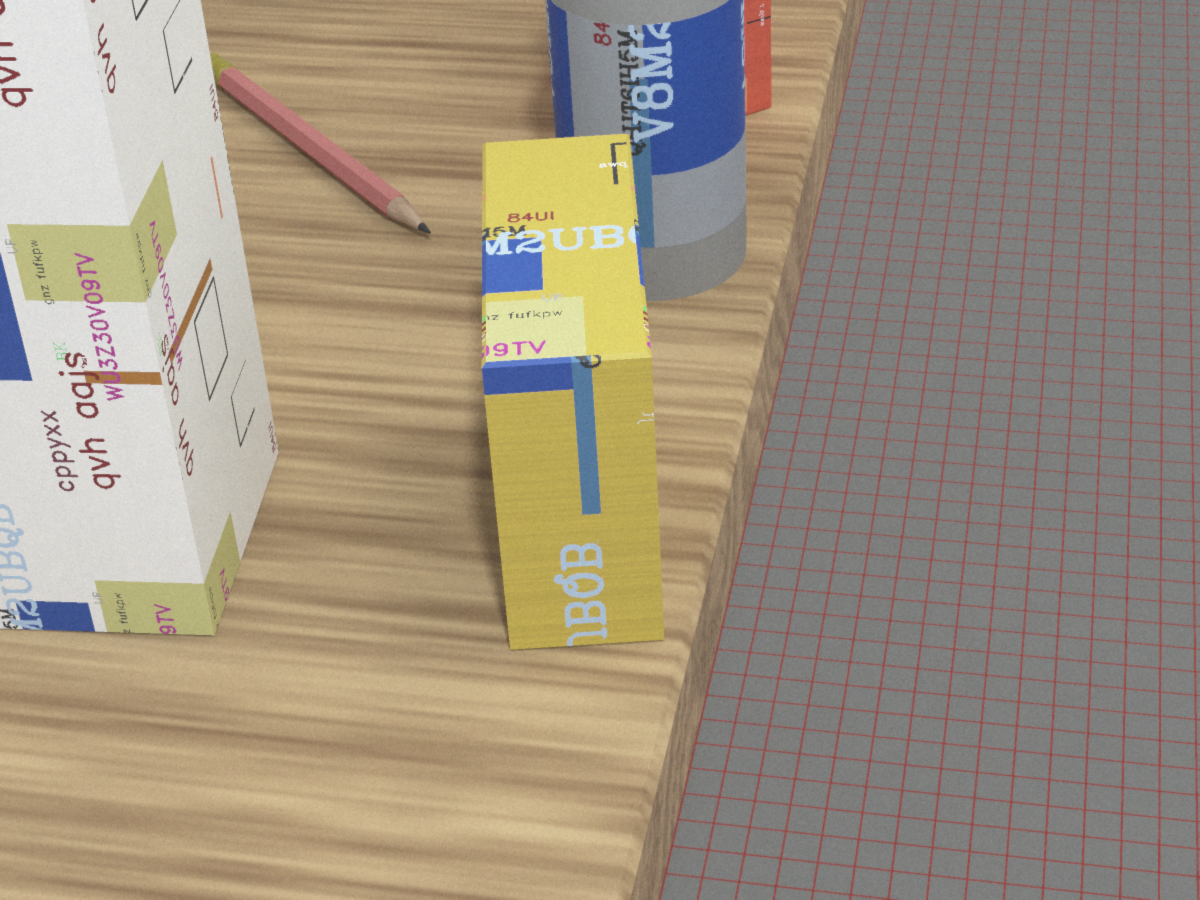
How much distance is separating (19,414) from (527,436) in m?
0.095

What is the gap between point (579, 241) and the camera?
43.2 cm

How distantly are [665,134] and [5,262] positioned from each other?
0.549 ft

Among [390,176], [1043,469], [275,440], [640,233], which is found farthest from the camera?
[1043,469]

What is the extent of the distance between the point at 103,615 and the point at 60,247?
0.285ft

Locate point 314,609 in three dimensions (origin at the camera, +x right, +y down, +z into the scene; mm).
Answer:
(-57, 32, 456)

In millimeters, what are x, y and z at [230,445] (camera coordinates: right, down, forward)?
(-75, -1, 459)

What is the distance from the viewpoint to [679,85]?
50.4cm

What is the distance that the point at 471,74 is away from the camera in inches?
24.89

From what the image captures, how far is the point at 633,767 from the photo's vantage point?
41.7 centimetres

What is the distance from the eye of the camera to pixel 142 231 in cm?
40.0

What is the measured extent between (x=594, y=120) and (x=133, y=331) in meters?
0.145

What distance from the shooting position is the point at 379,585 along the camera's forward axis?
1.513 ft

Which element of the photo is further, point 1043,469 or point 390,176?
point 1043,469

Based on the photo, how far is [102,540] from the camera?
0.438 m

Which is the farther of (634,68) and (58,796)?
(634,68)

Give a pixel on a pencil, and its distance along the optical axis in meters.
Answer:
(315,144), 0.592 meters

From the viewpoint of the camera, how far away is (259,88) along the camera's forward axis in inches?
24.31
